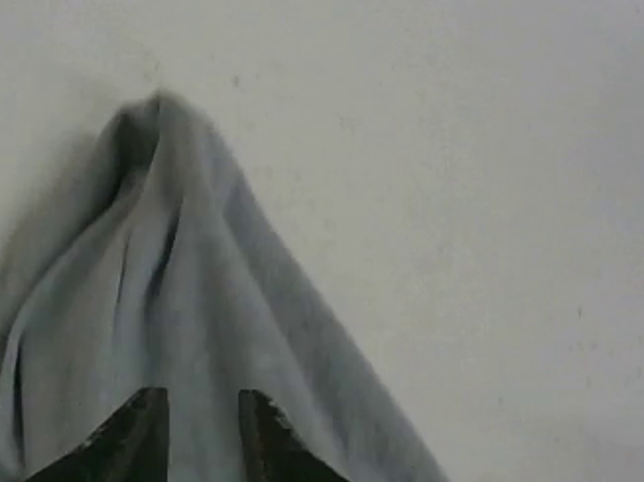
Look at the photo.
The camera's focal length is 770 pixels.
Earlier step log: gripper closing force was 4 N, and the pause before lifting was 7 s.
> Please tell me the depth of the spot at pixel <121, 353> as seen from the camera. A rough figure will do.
The camera is 286mm from the spot at pixel <121, 353>.
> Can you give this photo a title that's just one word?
Folds
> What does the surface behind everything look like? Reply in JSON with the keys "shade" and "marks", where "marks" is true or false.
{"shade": "off-white", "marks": true}
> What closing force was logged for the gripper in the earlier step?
The logged closing force was 4 N.
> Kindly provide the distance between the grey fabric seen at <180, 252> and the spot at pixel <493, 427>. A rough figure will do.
My estimate is 189mm.
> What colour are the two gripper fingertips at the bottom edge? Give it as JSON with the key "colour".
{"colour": "black"}
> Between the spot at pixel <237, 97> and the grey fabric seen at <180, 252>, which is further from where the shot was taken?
The more distant is the spot at pixel <237, 97>.
